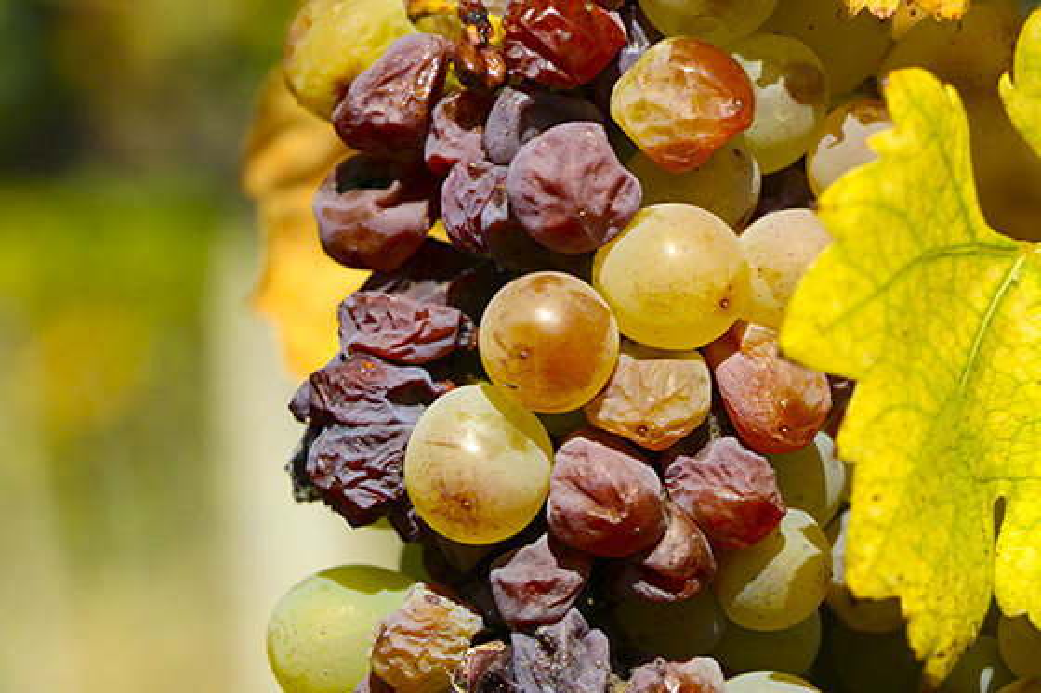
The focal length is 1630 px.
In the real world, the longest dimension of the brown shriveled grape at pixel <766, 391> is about 14 mm.
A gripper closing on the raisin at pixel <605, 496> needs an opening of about 12 mm.
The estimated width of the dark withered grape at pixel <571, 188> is 13 mm.
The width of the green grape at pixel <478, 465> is 15 mm.
